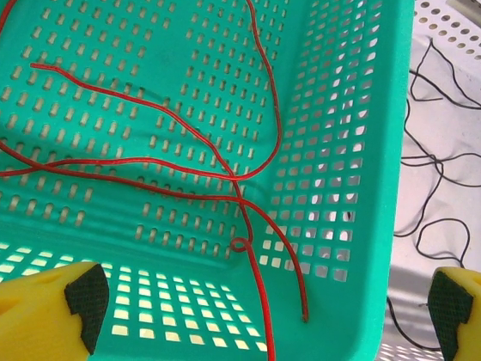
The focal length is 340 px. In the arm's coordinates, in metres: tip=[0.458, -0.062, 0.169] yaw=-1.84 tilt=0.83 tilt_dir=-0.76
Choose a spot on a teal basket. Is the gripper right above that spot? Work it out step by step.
Teal basket: pixel (147, 24)
Spot straight below the gripper: (165, 260)
Offset right in the image ≈ -0.027 m
Offset up in the image ≈ 0.168 m
Image right, in the arm's axes = (cos(yaw), sin(yaw)) = (cos(-1.84), sin(-1.84)) = (-0.266, -0.964)
Image up, in the arm's axes = (-sin(yaw), cos(yaw)) = (0.964, -0.266)
Move = offset right * image right + offset up * image up = -0.027 * (-0.266, -0.964) + 0.168 * (0.964, -0.266) = (0.169, -0.019) m
Target = tip + move = (0.458, -0.062) + (0.169, -0.019) = (0.627, -0.081) m
Distance to move = sqrt(0.169^2 + (-0.019)^2) = 0.170 m
Lined up (within 0.02 m)? 0.170 >= 0.02, so no
